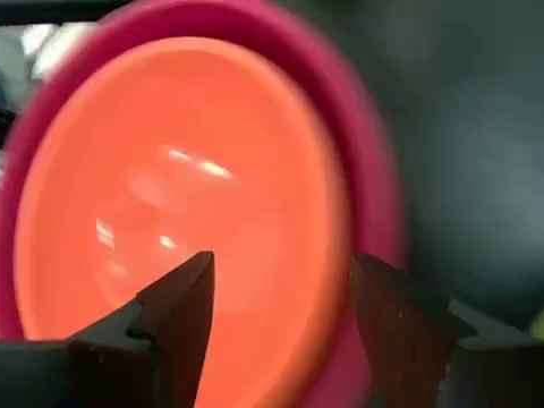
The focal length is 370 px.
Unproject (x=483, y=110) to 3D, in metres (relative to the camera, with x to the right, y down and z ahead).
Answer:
(0.130, -0.058, 0.237)

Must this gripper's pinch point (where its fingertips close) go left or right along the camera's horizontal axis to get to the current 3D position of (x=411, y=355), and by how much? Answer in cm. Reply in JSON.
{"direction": "right", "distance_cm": 2.5}

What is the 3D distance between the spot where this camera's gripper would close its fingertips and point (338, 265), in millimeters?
60

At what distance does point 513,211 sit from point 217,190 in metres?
0.172

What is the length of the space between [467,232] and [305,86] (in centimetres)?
13.1

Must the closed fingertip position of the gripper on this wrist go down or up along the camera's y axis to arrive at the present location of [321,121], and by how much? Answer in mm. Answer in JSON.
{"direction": "up", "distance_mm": 58}

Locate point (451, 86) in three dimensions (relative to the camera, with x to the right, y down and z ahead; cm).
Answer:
(11.6, -7.6, 24.8)

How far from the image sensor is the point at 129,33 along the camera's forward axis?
240 mm

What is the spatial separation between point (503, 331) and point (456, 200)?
0.186 m

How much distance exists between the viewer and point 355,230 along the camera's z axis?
0.167m

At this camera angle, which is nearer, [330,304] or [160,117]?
[330,304]

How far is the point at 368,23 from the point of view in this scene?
0.928 feet

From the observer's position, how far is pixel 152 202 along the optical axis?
0.243 meters

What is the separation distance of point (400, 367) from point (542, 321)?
0.552 feet

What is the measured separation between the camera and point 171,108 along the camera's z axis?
0.746ft

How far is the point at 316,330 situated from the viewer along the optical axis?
0.160 metres

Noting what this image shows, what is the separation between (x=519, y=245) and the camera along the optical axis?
213 mm

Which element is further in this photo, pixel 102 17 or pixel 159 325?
pixel 102 17

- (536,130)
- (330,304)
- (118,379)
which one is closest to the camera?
(118,379)

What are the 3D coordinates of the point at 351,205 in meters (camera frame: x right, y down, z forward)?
(0.036, 0.001, 0.170)

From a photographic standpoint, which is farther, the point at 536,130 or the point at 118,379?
the point at 536,130

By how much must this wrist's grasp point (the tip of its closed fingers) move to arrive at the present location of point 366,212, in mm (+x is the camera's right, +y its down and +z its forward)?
(39, -15, 53)

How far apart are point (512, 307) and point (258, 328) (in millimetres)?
137

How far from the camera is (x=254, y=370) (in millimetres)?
175

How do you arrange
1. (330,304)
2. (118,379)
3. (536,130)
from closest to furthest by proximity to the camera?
(118,379) < (330,304) < (536,130)

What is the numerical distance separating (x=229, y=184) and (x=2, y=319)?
6.85 inches

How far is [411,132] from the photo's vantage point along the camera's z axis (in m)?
0.253
